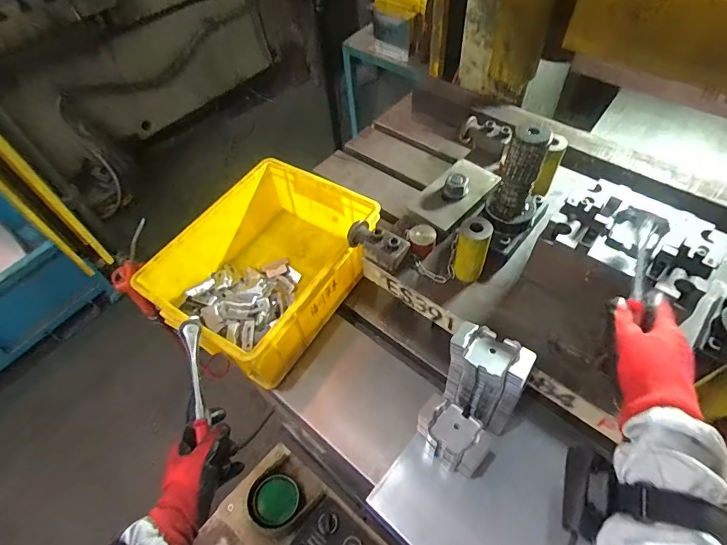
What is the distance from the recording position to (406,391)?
0.64 metres

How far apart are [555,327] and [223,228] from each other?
22.45 inches

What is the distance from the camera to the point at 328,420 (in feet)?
2.10

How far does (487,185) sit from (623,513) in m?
0.50

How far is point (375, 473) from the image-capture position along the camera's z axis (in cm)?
57.8

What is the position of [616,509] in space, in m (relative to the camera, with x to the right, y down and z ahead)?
(0.192, 0.180, 0.317)

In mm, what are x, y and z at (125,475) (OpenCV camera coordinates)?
(-1077, 921, 1888)

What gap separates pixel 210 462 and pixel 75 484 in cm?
178.6

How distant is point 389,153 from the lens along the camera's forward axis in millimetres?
990

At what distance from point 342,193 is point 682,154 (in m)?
0.90

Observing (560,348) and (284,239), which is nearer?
(560,348)

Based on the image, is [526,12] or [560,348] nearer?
[526,12]

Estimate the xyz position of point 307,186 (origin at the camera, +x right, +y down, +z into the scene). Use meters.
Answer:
(-0.104, -0.161, 0.783)

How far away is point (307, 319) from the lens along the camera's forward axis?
2.180 ft

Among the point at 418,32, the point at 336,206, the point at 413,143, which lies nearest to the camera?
the point at 336,206

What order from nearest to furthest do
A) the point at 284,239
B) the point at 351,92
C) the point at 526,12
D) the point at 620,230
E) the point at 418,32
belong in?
the point at 526,12 → the point at 620,230 → the point at 284,239 → the point at 418,32 → the point at 351,92

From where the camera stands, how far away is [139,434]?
1.90 meters

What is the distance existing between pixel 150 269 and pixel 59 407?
1414 mm

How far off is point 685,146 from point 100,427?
2.26 metres

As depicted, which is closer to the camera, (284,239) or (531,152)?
(531,152)

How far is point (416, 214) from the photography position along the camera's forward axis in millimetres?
658

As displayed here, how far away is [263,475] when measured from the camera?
0.68 meters

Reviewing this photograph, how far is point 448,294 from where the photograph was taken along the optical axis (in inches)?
23.39
